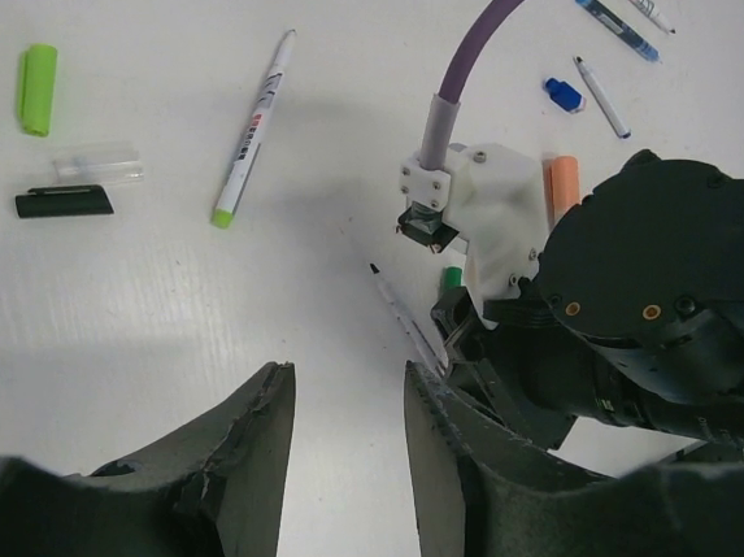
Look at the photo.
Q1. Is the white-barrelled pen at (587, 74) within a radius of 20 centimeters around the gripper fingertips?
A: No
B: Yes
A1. A

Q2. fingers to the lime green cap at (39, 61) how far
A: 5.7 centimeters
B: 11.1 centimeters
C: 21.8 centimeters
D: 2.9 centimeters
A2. C

